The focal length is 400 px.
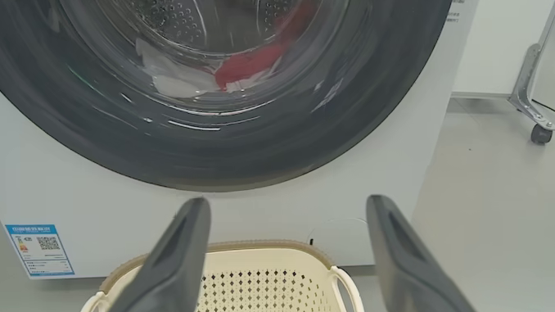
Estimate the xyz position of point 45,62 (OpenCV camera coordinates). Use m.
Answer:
(-0.217, -0.088, 0.375)

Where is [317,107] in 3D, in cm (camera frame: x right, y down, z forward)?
(4.4, -5.2, 43.7)

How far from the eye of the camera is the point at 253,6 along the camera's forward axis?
0.431 m

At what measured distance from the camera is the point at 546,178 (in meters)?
0.929

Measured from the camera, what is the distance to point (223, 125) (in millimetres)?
437

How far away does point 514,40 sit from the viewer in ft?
3.345

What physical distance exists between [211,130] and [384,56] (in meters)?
0.195

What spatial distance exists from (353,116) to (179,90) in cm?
19.0

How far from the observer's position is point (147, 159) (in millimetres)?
441

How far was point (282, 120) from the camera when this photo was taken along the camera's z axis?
0.443 metres

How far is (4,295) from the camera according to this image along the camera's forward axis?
0.547m

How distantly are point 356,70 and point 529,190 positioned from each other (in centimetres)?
69.5

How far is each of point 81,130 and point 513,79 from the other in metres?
1.087

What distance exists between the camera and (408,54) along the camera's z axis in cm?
38.9

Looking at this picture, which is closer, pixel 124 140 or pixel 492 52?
pixel 124 140

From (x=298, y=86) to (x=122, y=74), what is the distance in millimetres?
184

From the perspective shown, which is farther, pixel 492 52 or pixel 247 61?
pixel 492 52

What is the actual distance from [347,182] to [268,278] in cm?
16.6

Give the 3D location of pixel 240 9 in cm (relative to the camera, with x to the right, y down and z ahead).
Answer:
(-3.9, -15.8, 43.4)

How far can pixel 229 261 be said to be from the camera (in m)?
0.512

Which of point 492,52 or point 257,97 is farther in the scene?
point 492,52
